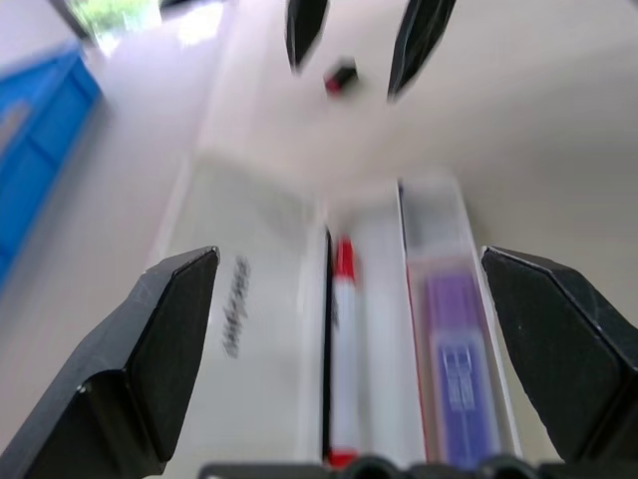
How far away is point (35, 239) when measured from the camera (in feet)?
1.239

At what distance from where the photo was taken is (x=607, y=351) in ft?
0.202

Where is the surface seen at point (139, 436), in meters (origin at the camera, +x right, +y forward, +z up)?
(-0.030, 0.066, -0.034)

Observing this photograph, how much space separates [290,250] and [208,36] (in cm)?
44.2

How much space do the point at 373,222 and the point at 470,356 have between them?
0.101 meters

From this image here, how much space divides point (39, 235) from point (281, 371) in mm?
323

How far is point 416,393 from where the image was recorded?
0.610 ft

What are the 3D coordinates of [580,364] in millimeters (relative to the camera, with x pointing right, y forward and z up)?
(45, 67, -21)

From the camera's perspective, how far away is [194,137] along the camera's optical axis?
39.5cm

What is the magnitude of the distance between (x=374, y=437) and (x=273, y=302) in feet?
0.269

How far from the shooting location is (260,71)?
1.424ft

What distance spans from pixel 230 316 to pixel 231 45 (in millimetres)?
425

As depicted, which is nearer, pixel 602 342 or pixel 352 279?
pixel 602 342

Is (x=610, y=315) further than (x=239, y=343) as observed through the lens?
No

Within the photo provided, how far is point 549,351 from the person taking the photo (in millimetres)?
75

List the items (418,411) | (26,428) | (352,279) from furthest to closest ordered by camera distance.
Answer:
(352,279)
(418,411)
(26,428)

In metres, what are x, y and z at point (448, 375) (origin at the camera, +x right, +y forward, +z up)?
(0.061, 0.183, -0.063)

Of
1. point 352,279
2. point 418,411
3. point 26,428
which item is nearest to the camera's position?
point 26,428

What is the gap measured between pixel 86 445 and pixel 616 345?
8.2 centimetres

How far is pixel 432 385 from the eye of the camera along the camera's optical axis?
0.608 ft

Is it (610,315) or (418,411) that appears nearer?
(610,315)

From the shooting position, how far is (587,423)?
0.065 metres

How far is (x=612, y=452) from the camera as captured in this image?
6.1 centimetres
